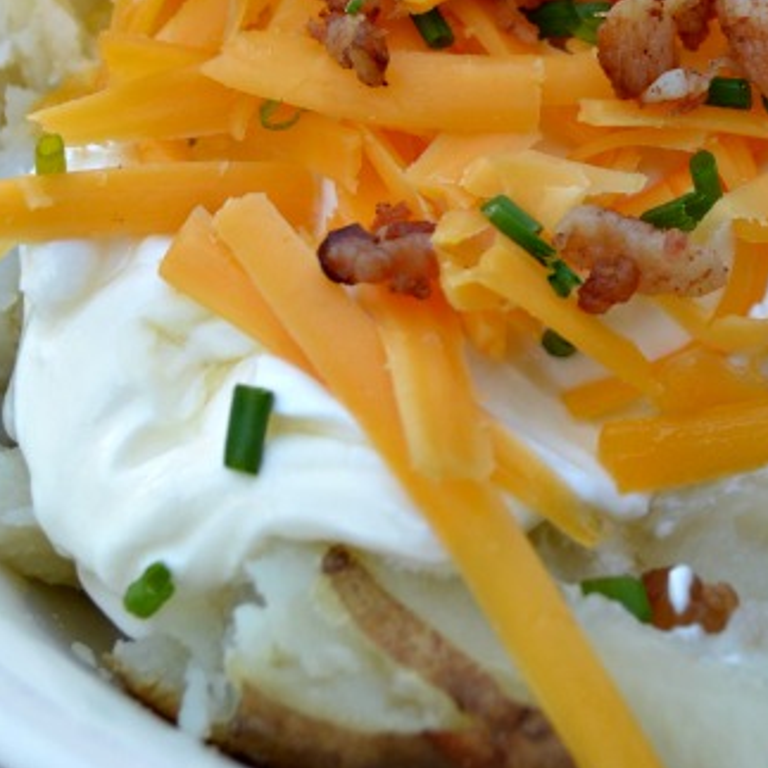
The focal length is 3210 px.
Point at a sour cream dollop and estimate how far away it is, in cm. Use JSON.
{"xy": [322, 471], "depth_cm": 27.9}
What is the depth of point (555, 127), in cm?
30.4
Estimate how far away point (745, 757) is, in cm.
27.2
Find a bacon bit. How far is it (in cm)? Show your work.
Pixel: (633, 260)
Edge pixels: (557, 243), (726, 279)
Apparent size = sqrt((726 - 557)^2 + (279 - 243)^2) = 173 px
Real size ≈ 1.5 cm
Depth = focal length * real size / apparent size = 3210 * 1.5 / 173 = 27.8 cm
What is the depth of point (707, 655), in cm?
27.9
